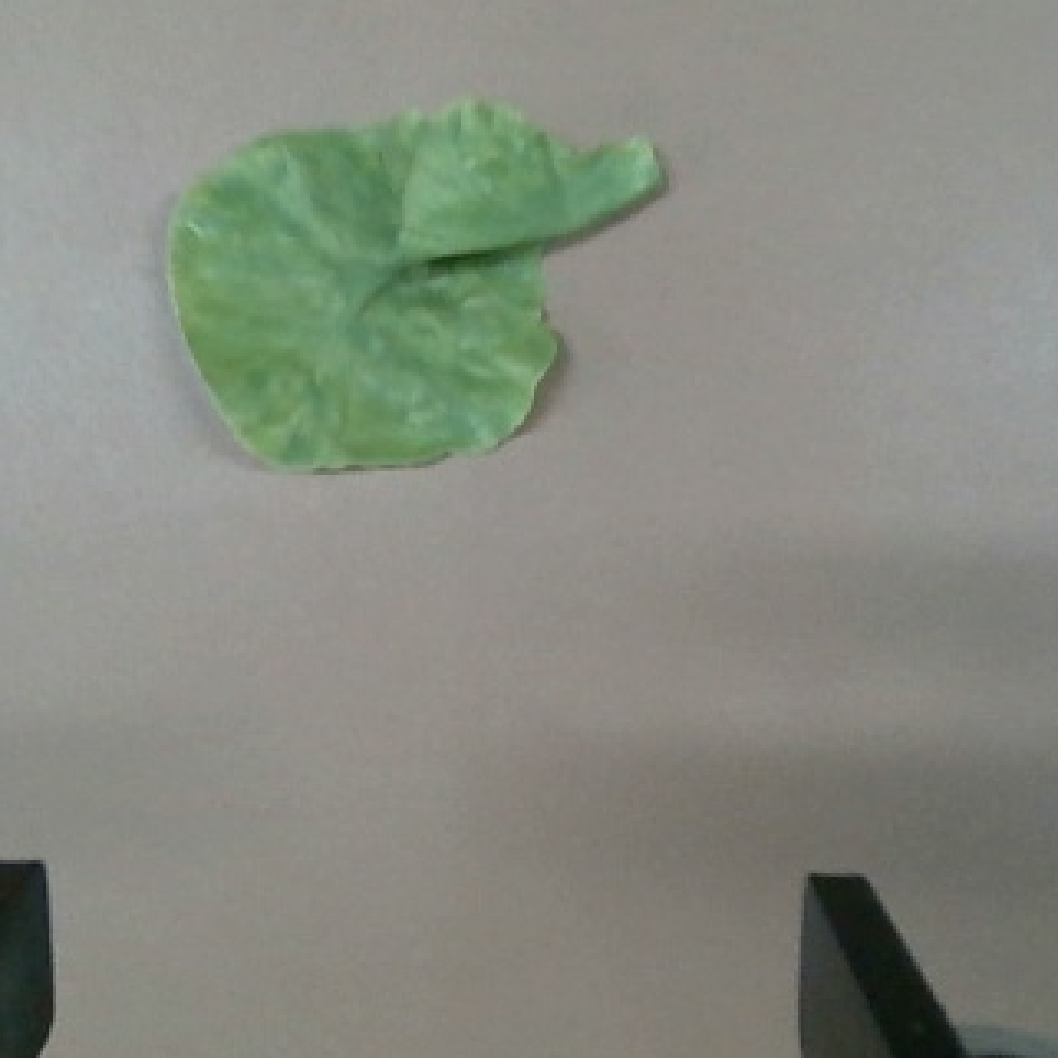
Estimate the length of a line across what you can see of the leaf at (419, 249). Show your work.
Actual size ≈ 10.0 cm
Edge pixels: (399, 121), (453, 456)
Size in the image = √((453 − 399)² + (456 − 121)²) = 339 px
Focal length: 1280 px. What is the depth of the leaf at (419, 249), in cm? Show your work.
Distance from the camera = focal length × actual size / size in the image = 1280 × 10.0 / 339 = 37.8 cm
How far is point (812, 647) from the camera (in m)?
0.378
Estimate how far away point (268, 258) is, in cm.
37.8
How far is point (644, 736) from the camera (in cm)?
37.9
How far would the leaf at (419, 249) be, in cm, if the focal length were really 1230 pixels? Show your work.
Distance from the camera = focal length × actual size / size in the image = 1230 × 10.0 / 339 = 36.3 cm
